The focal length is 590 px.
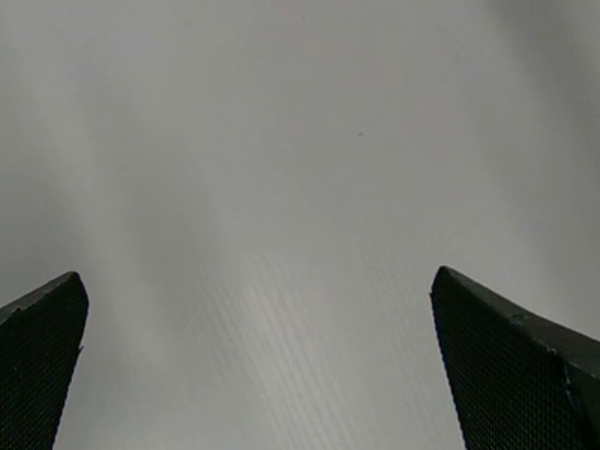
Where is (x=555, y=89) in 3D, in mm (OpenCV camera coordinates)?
(177, -94, 414)

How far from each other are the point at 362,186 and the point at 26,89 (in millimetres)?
184

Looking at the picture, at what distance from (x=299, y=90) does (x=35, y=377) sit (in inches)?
9.75

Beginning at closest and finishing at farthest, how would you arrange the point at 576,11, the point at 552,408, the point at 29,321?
the point at 552,408, the point at 29,321, the point at 576,11

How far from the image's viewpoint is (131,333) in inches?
10.68

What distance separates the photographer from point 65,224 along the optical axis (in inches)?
10.54

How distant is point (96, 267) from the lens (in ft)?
0.886

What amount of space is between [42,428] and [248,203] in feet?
0.649

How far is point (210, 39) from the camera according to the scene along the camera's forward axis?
316mm

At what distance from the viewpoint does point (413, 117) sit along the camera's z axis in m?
0.361

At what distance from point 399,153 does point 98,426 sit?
0.723ft

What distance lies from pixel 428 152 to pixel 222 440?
7.99 inches

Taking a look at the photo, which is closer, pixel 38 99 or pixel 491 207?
pixel 38 99

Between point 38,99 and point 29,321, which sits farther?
point 38,99

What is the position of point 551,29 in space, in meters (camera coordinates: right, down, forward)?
(0.179, -0.140, 0.425)

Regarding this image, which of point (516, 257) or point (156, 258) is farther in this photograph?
point (516, 257)

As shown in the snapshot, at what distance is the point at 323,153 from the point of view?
330 millimetres

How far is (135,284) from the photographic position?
276 millimetres

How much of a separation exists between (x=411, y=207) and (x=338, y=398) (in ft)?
0.384

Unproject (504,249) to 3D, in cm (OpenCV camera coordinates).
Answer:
(12.6, 1.5, 36.9)

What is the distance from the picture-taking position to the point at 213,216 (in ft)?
0.977

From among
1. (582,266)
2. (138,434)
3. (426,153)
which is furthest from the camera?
(582,266)

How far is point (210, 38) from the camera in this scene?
12.44 inches
